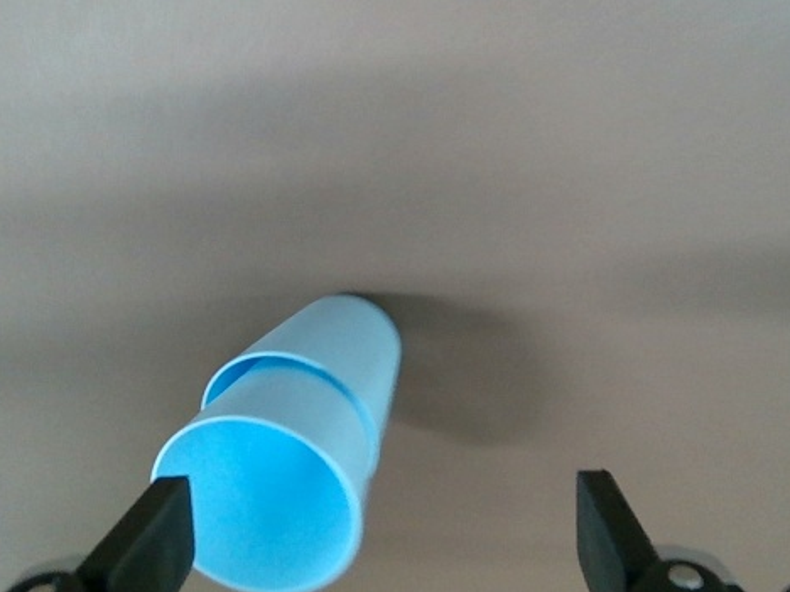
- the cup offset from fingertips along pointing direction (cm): 10
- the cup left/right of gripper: left
